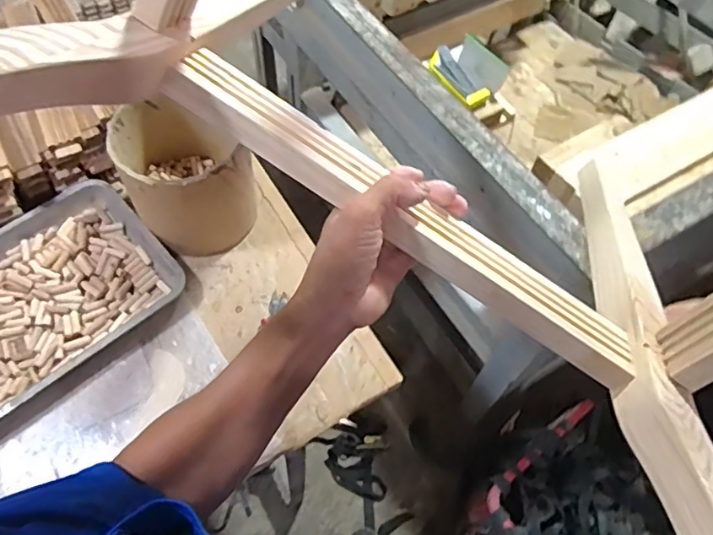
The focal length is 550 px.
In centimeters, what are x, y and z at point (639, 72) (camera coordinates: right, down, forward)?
(84.3, -58.3, 171.4)

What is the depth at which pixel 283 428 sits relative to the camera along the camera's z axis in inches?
30.48

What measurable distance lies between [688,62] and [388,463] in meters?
1.51

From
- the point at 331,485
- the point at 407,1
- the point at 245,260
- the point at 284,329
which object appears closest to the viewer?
the point at 284,329

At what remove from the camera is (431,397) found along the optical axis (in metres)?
1.56

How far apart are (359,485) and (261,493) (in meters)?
0.26

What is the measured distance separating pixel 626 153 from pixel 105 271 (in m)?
0.91

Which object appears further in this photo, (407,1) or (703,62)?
(703,62)

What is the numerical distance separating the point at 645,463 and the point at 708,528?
2.30 inches

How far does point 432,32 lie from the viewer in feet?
4.90

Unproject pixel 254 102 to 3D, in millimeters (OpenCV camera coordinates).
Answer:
(-81, -131, 430)

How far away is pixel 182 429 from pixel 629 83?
1727 millimetres

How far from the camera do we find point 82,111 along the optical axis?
0.86 m

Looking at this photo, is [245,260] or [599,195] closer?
[599,195]

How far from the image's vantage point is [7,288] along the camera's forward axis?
0.83 meters

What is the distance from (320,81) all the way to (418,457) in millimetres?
1088

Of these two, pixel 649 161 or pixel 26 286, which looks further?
pixel 649 161

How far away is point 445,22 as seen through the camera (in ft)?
5.04

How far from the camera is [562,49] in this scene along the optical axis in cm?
175.0

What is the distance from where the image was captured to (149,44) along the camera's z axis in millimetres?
362

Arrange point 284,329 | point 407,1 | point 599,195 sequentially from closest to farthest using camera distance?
1. point 284,329
2. point 599,195
3. point 407,1

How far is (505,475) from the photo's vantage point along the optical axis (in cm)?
115.6

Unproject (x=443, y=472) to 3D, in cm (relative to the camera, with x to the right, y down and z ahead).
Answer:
(23.1, 55.1, 149.6)
